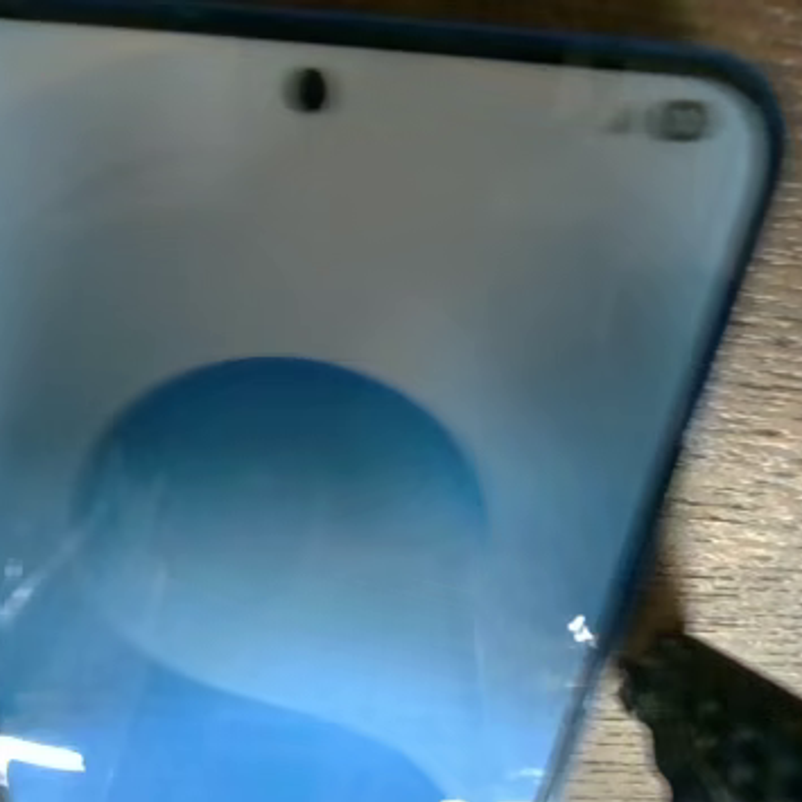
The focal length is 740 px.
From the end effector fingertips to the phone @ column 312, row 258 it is 5.6 centimetres.
